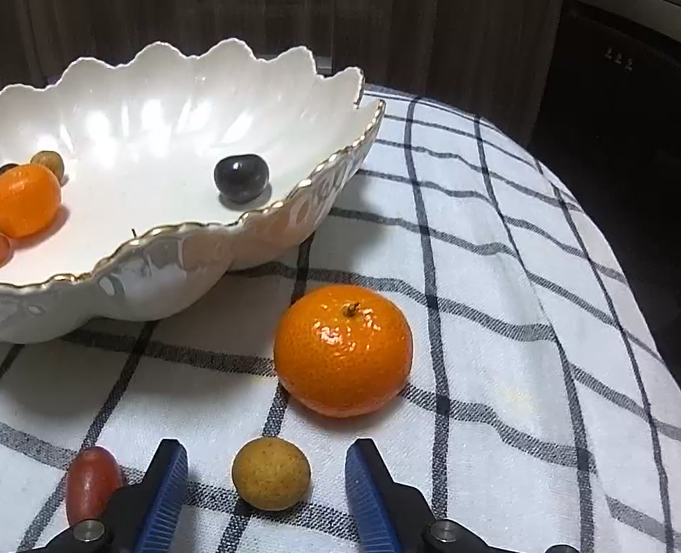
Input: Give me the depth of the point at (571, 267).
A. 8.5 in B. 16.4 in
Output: A
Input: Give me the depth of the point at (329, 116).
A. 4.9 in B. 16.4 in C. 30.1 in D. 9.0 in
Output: D
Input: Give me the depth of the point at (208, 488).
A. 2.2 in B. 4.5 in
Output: B
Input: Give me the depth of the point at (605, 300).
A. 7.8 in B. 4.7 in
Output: A
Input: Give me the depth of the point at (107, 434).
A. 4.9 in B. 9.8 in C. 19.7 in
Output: A
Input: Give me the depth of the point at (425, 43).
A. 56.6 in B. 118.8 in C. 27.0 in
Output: C
